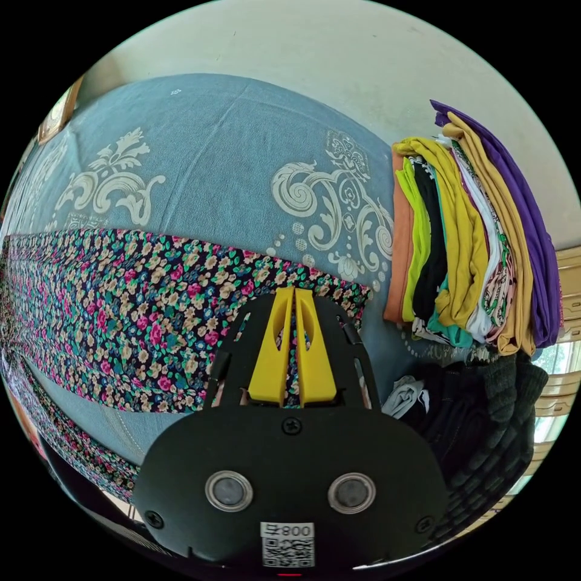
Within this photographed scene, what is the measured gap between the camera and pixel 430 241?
0.600 feet

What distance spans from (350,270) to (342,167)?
16.9 centimetres

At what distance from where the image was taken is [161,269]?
0.130 meters

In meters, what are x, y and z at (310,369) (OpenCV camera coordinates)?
(0.008, 0.031, 0.068)

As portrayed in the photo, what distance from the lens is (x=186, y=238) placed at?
5.45 inches

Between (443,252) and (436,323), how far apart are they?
0.097m

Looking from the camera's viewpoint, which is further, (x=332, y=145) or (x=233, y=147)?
(x=332, y=145)

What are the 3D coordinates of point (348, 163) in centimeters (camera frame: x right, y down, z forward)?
(9.3, -21.8, 22.0)

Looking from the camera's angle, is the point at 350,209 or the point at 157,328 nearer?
the point at 157,328

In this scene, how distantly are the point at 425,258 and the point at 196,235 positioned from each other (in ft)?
0.902

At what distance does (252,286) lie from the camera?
0.525 ft

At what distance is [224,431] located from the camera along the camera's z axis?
41 millimetres

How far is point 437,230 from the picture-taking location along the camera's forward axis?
0.554 ft

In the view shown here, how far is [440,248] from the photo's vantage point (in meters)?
0.165

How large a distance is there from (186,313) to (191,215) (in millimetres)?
98

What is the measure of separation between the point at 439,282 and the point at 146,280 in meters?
0.317

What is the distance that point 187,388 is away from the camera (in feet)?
0.427

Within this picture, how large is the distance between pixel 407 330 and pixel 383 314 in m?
0.075

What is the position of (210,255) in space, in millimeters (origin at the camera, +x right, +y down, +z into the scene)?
(-77, -38, 146)

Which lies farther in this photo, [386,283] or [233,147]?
[386,283]

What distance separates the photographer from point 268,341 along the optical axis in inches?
3.09
